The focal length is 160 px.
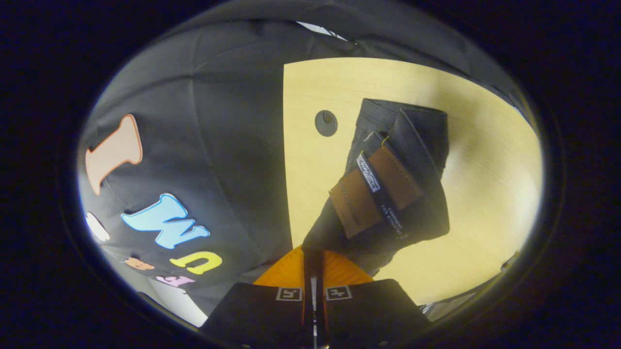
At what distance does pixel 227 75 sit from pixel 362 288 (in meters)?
0.501

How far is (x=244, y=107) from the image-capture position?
362 mm

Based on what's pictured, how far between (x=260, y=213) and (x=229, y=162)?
0.324 meters

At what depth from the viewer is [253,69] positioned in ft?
0.993

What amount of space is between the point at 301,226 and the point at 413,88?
2.329ft

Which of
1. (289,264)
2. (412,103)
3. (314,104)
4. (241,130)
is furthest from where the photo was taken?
(241,130)

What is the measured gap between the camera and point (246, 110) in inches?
14.57

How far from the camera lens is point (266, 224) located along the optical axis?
0.717m

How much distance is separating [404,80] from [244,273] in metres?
1.523

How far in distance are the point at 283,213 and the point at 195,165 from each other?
50.9 centimetres

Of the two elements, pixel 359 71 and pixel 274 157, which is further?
pixel 274 157

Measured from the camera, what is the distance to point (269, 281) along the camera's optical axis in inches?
2.91

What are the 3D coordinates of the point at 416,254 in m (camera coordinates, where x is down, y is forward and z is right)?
(0.215, 0.267, 0.263)

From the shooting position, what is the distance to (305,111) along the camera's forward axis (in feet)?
1.049

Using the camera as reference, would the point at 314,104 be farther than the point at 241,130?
No

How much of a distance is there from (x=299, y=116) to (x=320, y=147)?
0.338ft

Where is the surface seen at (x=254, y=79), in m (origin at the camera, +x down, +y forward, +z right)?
(-0.318, 0.325, -0.159)

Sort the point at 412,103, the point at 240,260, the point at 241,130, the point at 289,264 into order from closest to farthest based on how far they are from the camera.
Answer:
the point at 289,264, the point at 412,103, the point at 241,130, the point at 240,260

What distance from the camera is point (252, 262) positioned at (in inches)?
35.68

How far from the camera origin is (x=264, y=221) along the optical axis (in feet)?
2.276

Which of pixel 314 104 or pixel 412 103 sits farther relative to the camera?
pixel 314 104

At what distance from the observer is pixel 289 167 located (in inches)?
20.16

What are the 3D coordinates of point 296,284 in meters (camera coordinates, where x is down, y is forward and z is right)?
(0.074, 0.073, -0.009)
